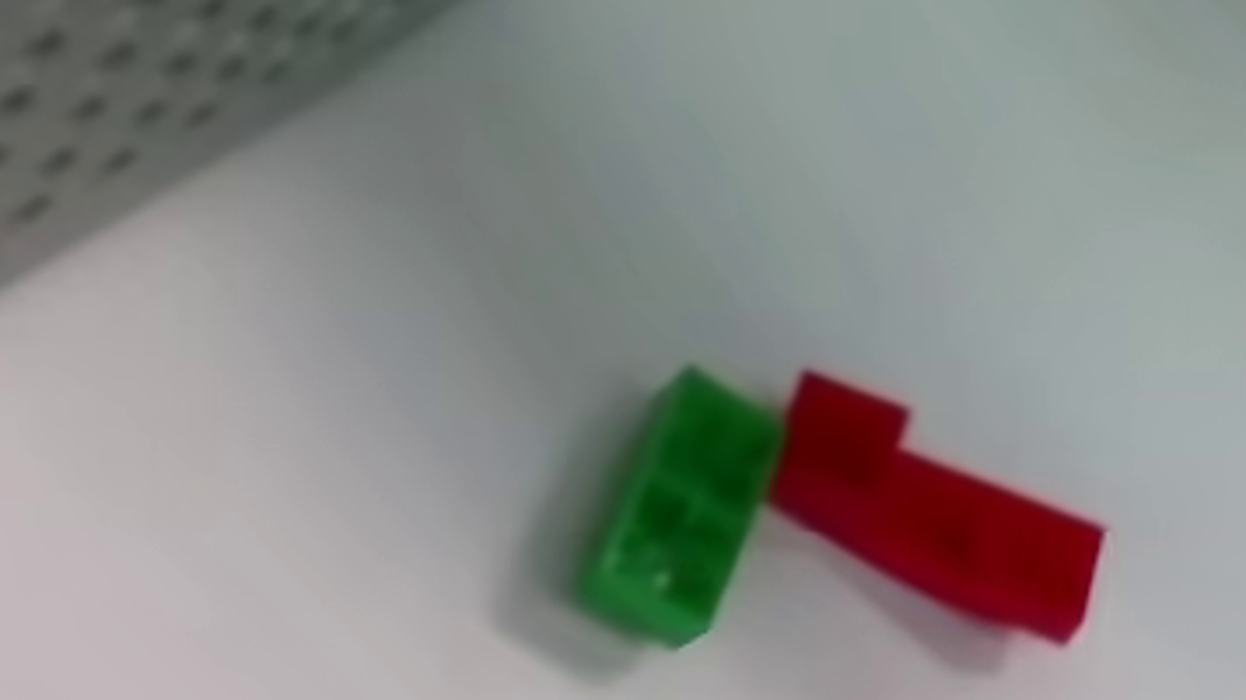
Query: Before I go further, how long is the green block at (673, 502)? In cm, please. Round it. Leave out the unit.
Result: 3
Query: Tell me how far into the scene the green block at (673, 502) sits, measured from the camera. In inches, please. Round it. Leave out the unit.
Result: 10
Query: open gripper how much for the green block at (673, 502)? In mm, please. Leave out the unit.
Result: 18
